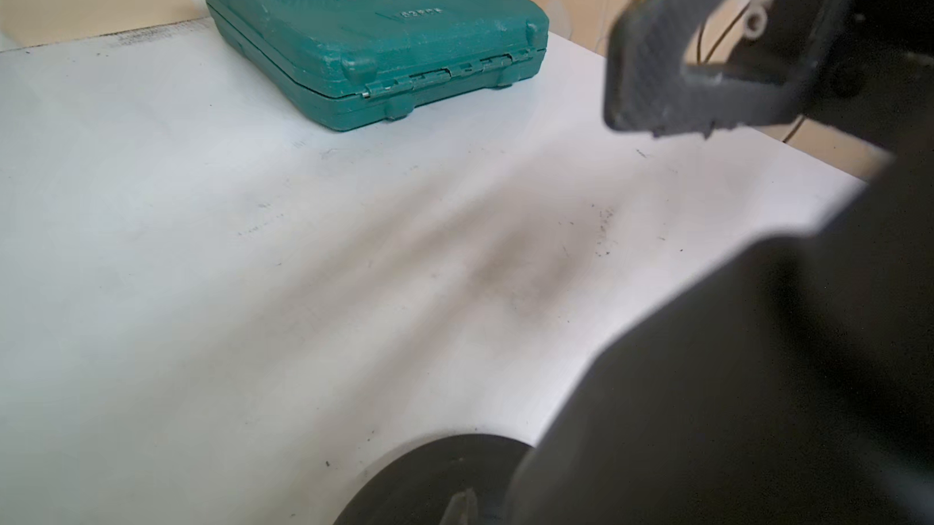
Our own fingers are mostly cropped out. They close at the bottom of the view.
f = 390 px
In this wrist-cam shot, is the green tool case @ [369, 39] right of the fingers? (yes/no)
no
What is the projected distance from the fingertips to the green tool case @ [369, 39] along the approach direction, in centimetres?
24.8 cm
